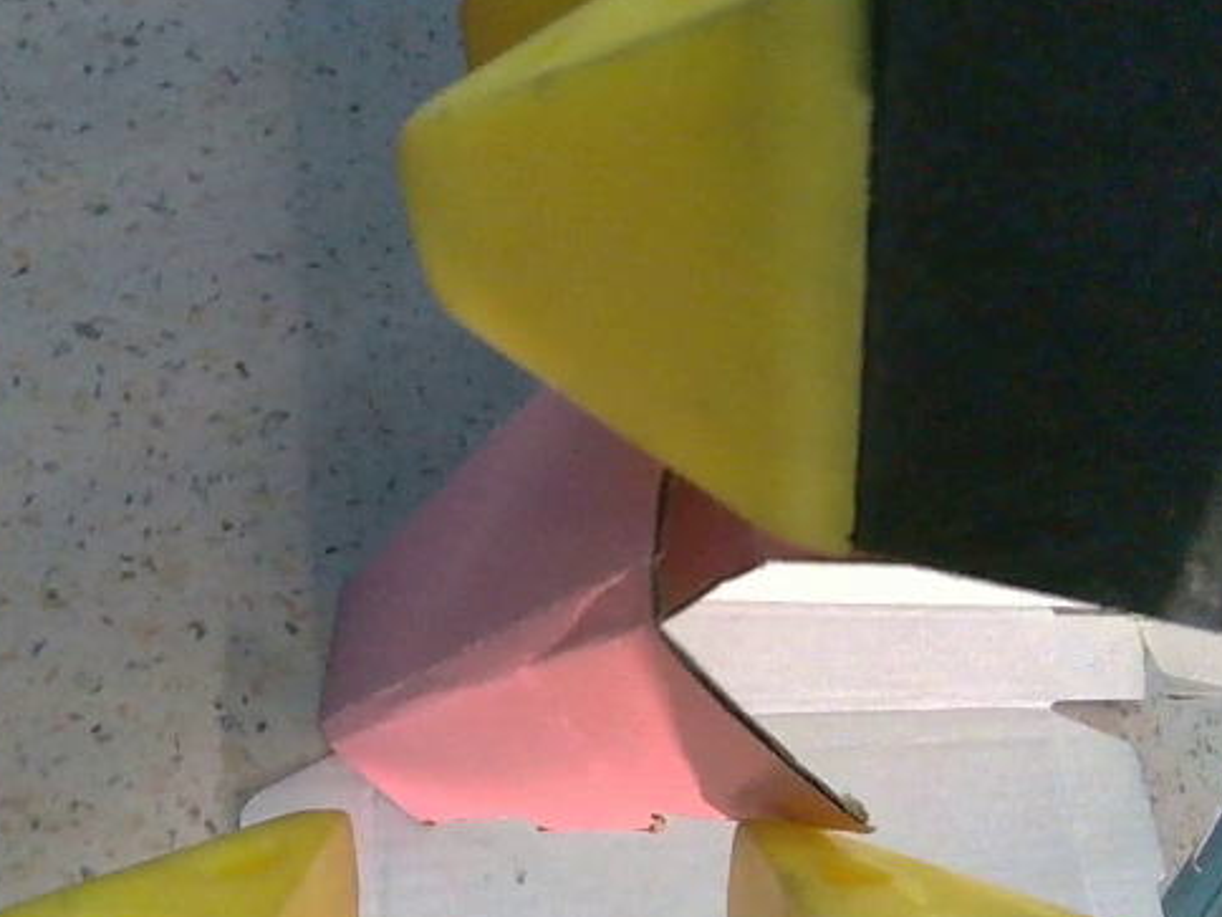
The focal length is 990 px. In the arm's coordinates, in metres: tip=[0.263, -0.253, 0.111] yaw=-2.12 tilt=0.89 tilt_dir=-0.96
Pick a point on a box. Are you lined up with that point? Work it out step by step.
Box: at (503, 663)
Spot straight below the gripper: (305, 853)
Gap right in the picture ≈ -0.001 m
Gap up in the picture ≈ 0.021 m
Picture right, in the arm's axes = (cos(yaw), sin(yaw)) = (cos(-2.12), sin(-2.12)) = (-0.522, -0.853)
Picture up, in the arm's axes = (-sin(yaw), cos(yaw)) = (0.853, -0.522)
Move = gap right × picture right + gap up × picture up = -0.001 × (-0.522, -0.853) + 0.021 × (0.853, -0.522) = (0.018, -0.010) m
New position = tip + move = (0.263, -0.253) + (0.018, -0.010) = (0.281, -0.263) m
Distance to move = √(0.018² + (-0.010)²) = 0.021 m
Lined up (within 0.02 m)? 0.021 ≥ 0.02, so no
